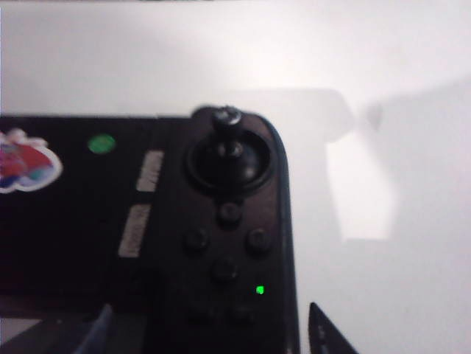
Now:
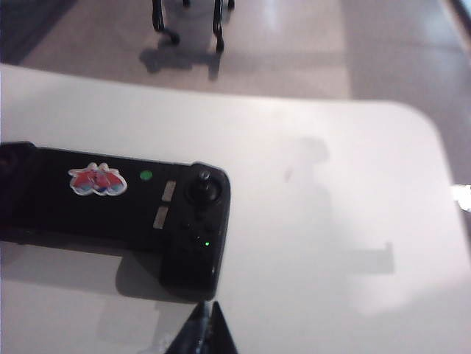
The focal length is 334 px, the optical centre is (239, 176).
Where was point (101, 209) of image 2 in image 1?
[3, 224]
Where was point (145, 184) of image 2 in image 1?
[100, 160]
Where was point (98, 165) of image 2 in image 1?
[6, 134]
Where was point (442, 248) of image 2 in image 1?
out of view
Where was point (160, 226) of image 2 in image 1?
[135, 251]
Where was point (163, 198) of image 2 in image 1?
[140, 187]
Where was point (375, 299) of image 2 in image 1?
out of view
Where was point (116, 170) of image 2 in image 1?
[41, 141]
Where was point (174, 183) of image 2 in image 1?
[160, 154]
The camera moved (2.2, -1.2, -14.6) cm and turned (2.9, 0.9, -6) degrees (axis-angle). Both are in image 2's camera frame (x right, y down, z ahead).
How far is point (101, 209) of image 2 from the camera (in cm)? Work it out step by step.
In image 1: (3, 224)
Lens distortion: small
With the camera's turn undone = (3, 224) rotated by (-2.9, -0.9, 6) degrees = (-11, 216)
Parallax in x = -11 - 101 = -112 px
Pixels from centre = -11 - 239 = -250 px
Depth = (focal length * move right - pixels from centre * move ahead) / parallax = (334 * 2.2 - (-250) * (-14.6)) / (-112) = (734.8 - 3650) / (-112) = -2915.2 / (-112) = 26.0 cm
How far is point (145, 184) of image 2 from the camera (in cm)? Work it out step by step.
In image 1: (100, 160)
Lens distortion: small
With the camera's turn undone = (100, 160) rotated by (-2.9, -0.9, 6) degrees = (96, 162)
Parallax in x = 96 - 145 = -49 px
Pixels from centre = 96 - 239 = -143 px
Depth = (focal length * move right - pixels from centre * move ahead) / parallax = (334 * 2.2 - (-143) * (-14.6)) / (-49) = (734.8 - 2087.8) / (-49) = -1353 / (-49) = 27.6 cm
